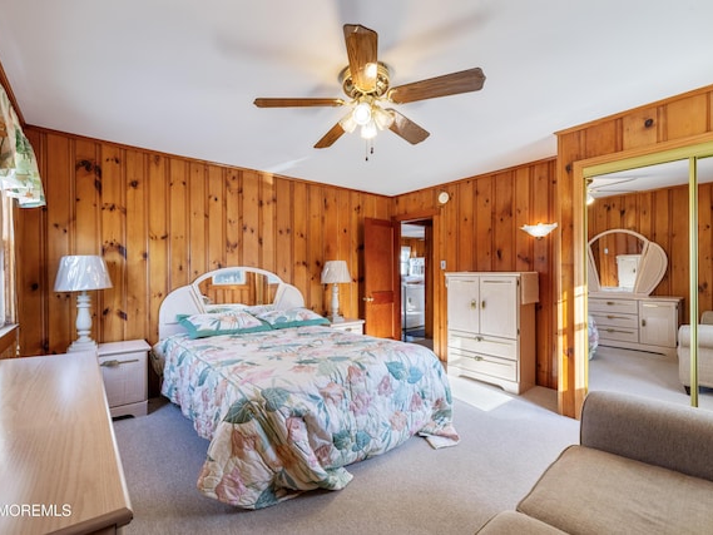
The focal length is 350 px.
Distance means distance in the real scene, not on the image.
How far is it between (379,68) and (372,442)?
2.23 metres

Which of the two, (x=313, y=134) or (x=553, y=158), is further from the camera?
(x=553, y=158)

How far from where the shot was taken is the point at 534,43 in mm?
1851

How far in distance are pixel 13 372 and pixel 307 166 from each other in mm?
3040

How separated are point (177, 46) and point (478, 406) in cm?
346

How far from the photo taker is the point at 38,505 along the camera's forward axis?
2.09 ft

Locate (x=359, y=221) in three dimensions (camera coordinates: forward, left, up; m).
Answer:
(5.09, -0.03, 0.67)

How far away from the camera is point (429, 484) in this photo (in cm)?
205

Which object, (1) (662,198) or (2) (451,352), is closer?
(1) (662,198)

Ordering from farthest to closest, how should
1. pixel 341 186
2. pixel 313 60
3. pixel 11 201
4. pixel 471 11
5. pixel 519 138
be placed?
pixel 341 186
pixel 519 138
pixel 11 201
pixel 313 60
pixel 471 11

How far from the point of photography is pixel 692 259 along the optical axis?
2.44 meters

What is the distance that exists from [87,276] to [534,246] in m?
4.20

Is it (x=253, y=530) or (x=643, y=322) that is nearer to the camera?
(x=253, y=530)

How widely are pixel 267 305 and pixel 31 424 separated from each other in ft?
10.1

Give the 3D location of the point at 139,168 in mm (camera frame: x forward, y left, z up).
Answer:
(3338, 2097, 955)

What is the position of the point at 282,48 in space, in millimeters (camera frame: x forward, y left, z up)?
(1846, 393, 1157)

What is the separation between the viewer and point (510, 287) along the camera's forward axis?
361cm

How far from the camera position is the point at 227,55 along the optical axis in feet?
6.27

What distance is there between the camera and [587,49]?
6.27ft

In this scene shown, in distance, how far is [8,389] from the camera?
4.11 feet

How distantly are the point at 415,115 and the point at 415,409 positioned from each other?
214 centimetres

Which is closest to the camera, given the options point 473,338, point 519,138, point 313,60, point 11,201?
point 313,60

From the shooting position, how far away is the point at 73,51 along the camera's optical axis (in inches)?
73.6
